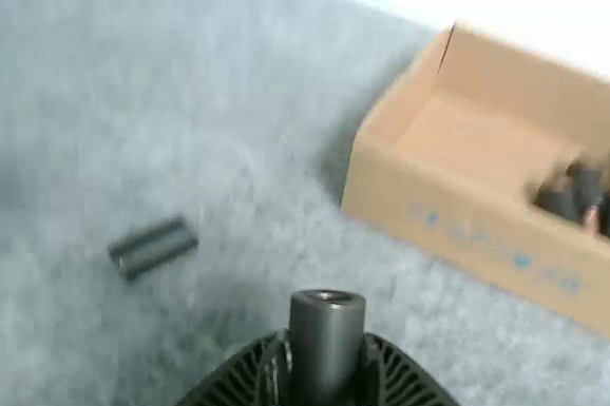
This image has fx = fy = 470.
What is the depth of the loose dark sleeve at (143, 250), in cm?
19.0
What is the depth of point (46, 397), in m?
0.170
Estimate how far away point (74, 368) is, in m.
0.177
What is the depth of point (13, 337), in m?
0.180
